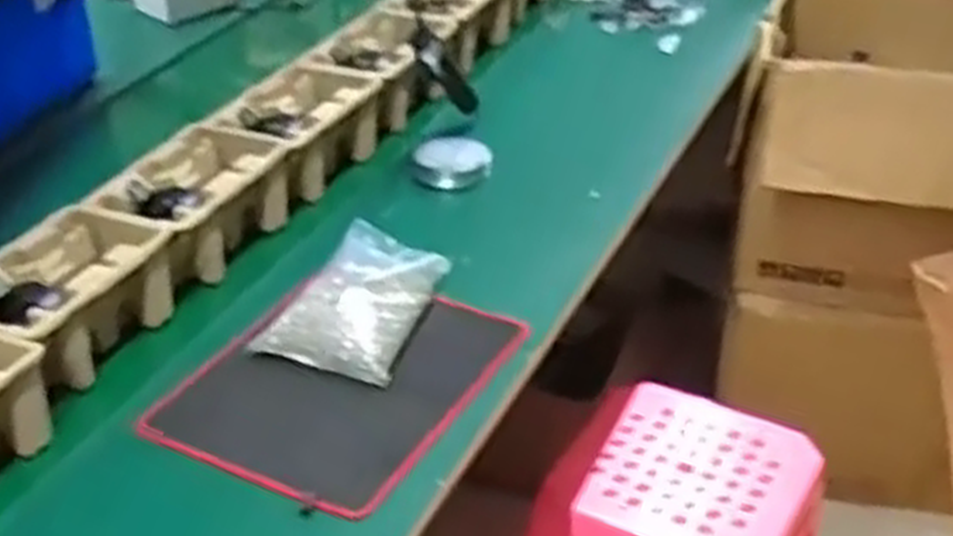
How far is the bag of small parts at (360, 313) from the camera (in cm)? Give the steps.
Edges: (386, 233), (313, 368)
True size ≈ 17.1 cm
Size in pixels = √((386 − 313)² + (368 − 233)²) = 153 px
Focal length ≈ 1130 px
Distance = focal length × true size / size in pixels = 1130 × 17.1 / 153 = 126.3 cm
